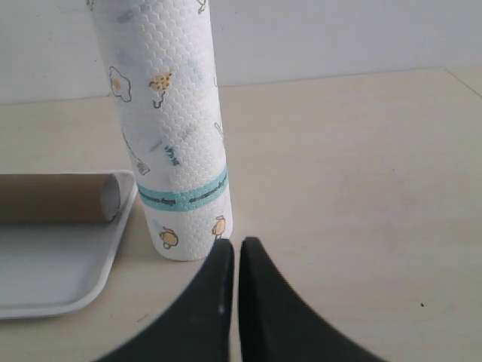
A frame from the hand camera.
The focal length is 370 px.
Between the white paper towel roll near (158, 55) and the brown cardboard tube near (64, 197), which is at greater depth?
The brown cardboard tube.
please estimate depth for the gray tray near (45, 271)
Roughly 352 millimetres.
